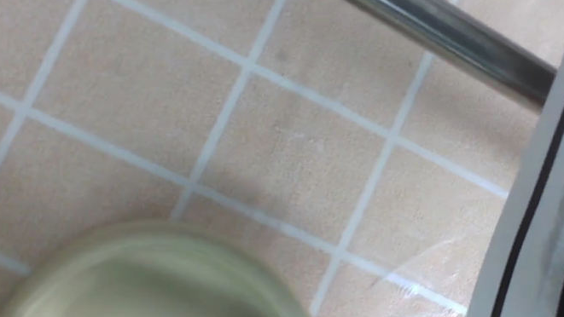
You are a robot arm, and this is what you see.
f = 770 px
<question>Quick one: depth of the spot at 316,117?
[A] 42.4 cm [B] 76.6 cm [C] 23.4 cm [D] 13.0 cm</question>
<answer>[C] 23.4 cm</answer>
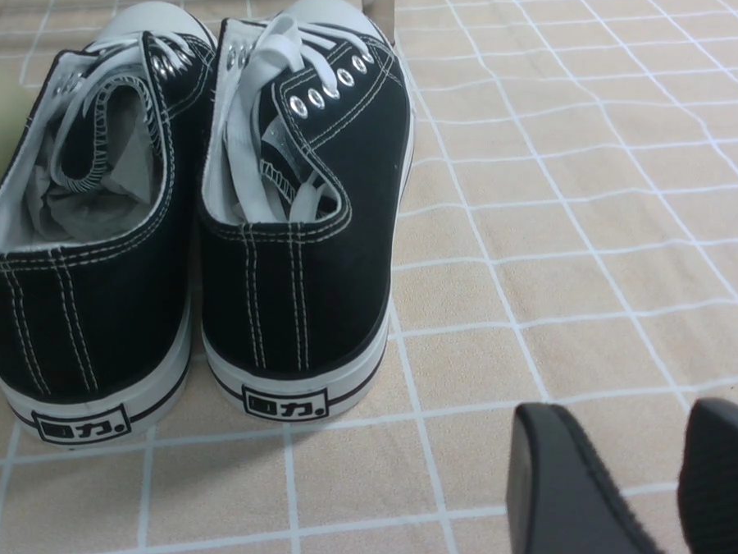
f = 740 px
<question>Quick one: depth of the spot at 708,206?
[A] 337.1 cm [B] 162.0 cm [C] 37.4 cm [D] 77.8 cm</question>
<answer>[C] 37.4 cm</answer>
